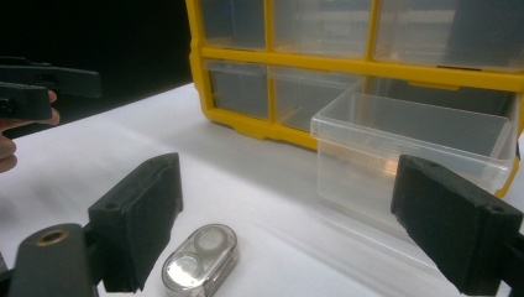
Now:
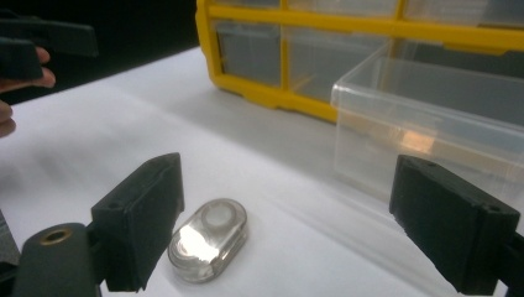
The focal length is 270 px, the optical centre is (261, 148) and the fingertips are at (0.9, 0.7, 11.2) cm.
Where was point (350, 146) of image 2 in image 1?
[332, 173]
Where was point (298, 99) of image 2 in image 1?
[285, 131]
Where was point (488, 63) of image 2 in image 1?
[448, 98]
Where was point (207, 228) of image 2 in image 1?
[199, 252]
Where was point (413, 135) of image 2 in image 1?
[390, 162]
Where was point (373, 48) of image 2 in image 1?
[348, 85]
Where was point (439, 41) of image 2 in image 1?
[404, 79]
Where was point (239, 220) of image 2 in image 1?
[229, 244]
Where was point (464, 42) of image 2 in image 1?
[426, 80]
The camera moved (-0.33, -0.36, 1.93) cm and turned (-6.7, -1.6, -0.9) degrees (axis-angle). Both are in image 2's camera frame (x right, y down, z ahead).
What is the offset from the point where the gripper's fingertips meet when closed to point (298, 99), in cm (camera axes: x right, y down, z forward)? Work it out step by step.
In image 1: (285, 131)
Lens distortion: small
Without the rotation = (285, 131) rotated by (6.7, 1.6, 0.9) degrees = (294, 99)
Disparity in x = 294 − 298 = -4 px, too small to triangulate
Depth by eye ≈ 33.1 cm
Right of the camera = (x − centre x) × depth ÷ focal length = (298 − 261) × 33.1 ÷ 270 = 4.5 cm
Down from the camera = (y − centre y) × depth ÷ focal length = (99 − 148) × 33.1 ÷ 270 = -6.0 cm
From the fingertips = (right, down, depth) − fingertips = (4.5, -6.0, 33.1) − (0.9, 0.7, 11.2) = (3.6, -6.7, 21.9) cm
Between the fingers? no
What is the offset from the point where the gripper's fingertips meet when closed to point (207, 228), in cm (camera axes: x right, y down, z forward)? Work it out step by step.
In image 1: (199, 252)
Lens distortion: small
Without the rotation = (199, 252) rotated by (6.7, 1.6, 0.9) degrees = (208, 216)
Disparity in y = 216 − 228 = -12 px
Pixels from centre = 216 − 148 = 68 px
Depth = (focal length × move down − pixels from centre × move ahead) ÷ disparity = (270 × (-0.36) − 68 × 1.93) ÷ (-12) = (-97.2 − 131.24) ÷ (-12) = -228.44 ÷ (-12) = 19.0 cm
Right of the camera = (x − centre x) × depth ÷ focal length = (207 − 261) × 19.0 ÷ 270 = -3.8 cm
Down from the camera = (y − centre y) × depth ÷ focal length = (228 − 148) × 19.0 ÷ 270 = 5.6 cm
From the fingertips = (right, down, depth) − fingertips = (-3.8, 5.6, 19.0) − (0.9, 0.7, 11.2) = (-4.7, 4.9, 7.8) cm
Between the fingers? no
